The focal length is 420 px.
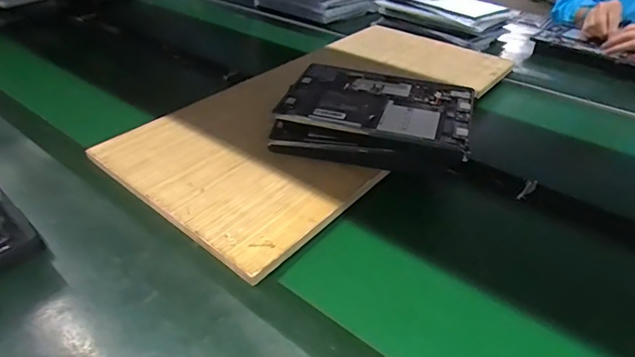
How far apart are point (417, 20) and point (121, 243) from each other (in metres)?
0.798

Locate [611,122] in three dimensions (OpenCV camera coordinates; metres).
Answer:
(0.535, -0.102, 0.770)

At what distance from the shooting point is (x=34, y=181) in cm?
61.0

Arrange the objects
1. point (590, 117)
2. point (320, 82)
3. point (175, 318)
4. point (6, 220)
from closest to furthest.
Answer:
point (175, 318) → point (6, 220) → point (320, 82) → point (590, 117)

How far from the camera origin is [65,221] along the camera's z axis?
21.84 inches

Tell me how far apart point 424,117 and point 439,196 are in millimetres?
111

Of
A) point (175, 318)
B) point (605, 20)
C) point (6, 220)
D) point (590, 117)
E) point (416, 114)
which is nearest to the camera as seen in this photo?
point (175, 318)

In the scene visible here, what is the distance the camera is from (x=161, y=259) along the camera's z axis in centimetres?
46.7

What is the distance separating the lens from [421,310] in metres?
0.446

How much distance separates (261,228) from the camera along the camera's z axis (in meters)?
0.472

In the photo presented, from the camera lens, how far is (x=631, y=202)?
83.0 cm

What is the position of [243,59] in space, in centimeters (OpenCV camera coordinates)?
(-20.4, -32.7, 116.4)

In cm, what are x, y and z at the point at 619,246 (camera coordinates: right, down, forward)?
(37.8, 8.5, 53.0)

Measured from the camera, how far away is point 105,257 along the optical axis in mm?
489

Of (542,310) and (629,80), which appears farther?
(629,80)

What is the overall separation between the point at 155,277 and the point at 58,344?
3.97 inches

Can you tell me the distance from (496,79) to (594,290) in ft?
1.315

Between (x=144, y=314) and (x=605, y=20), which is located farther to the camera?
(x=605, y=20)

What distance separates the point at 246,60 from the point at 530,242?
87.9 centimetres

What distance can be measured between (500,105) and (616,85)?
0.858 ft

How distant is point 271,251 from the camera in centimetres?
44.6

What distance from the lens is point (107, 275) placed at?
46.6 cm

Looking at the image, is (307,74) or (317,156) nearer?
(317,156)
